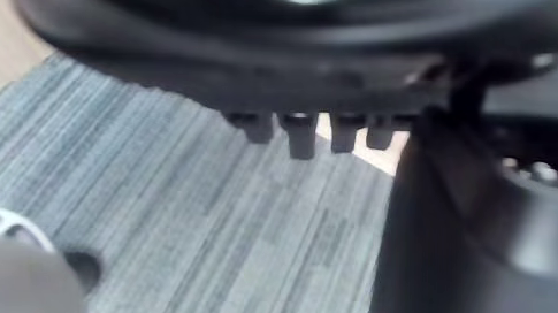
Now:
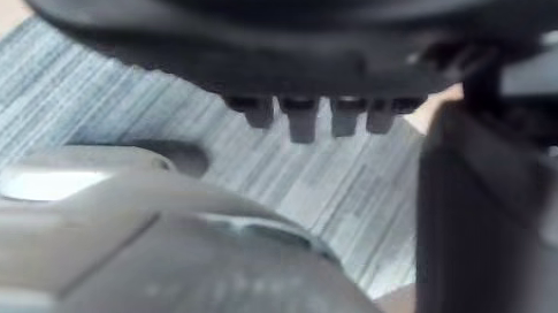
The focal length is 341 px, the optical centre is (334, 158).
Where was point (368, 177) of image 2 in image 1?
[333, 222]
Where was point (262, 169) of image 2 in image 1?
[218, 234]
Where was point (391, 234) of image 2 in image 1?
[368, 278]
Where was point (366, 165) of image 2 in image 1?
[328, 210]
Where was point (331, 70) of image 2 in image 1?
on the gripper
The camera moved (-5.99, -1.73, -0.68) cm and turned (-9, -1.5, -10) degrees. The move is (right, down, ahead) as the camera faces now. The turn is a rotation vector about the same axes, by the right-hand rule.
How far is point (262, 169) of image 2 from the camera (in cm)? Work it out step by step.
Same point in image 1: (218, 234)
Lens distortion: small
With the camera's turn undone = (218, 234) rotated by (9, 1.5, 10) degrees = (223, 159)
Parallax in x = 223 − 262 = -39 px
Pixels from centre = 223 − 334 = -111 px
Depth = (focal length × move right − pixels from centre × move ahead) ÷ parallax = (341 × (-5.99) − (-111) × (-0.68)) ÷ (-39) = (-2042.59 − 75.48) ÷ (-39) = -2118.07 ÷ (-39) = 54.3 cm
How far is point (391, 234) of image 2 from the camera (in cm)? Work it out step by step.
Same point in image 1: (368, 278)
Lens distortion: small
With the camera's turn undone = (368, 278) rotated by (9, 1.5, 10) degrees = (359, 226)
Parallax in x = 359 − 391 = -32 px
Pixels from centre = 359 − 334 = 25 px
Depth = (focal length × move right − pixels from centre × move ahead) ÷ parallax = (341 × (-5.99) − 25 × (-0.68)) ÷ (-32) = (-2042.59 − (-17)) ÷ (-32) = -2025.59 ÷ (-32) = 63.3 cm
